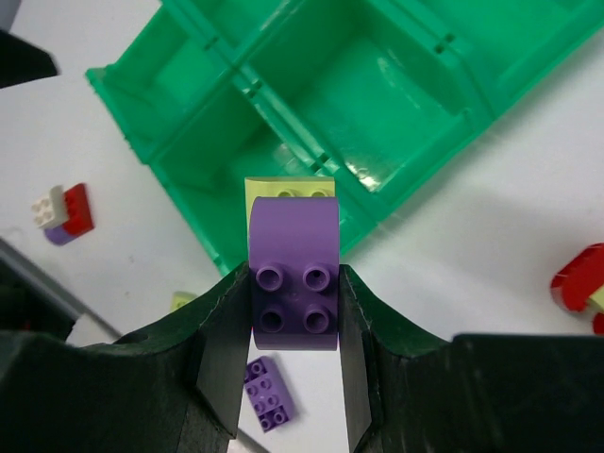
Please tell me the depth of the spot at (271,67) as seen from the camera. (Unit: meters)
approximately 0.332 meters
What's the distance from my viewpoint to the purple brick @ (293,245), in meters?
approximately 0.133 meters
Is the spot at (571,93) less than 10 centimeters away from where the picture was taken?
no
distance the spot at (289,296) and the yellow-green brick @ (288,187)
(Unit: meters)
approximately 0.067 meters
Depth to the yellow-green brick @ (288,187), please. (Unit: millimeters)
approximately 185 millimeters
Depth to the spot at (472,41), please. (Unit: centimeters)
approximately 32.7 centimeters
